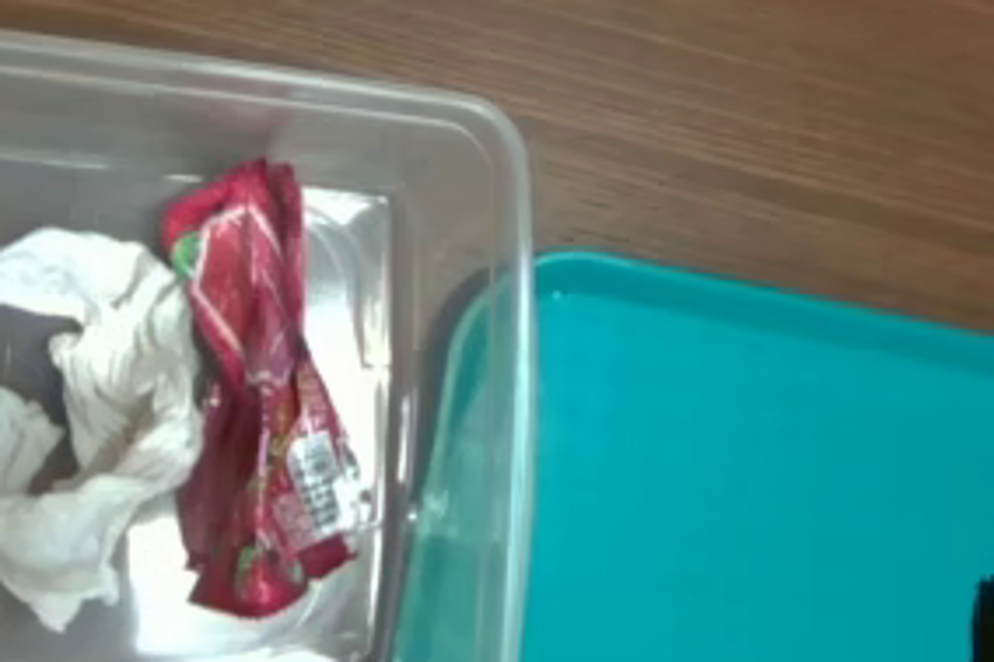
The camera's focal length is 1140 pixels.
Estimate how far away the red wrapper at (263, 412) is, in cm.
34.1
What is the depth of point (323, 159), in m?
0.365
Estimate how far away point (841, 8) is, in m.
0.480
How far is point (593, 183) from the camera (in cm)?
43.5
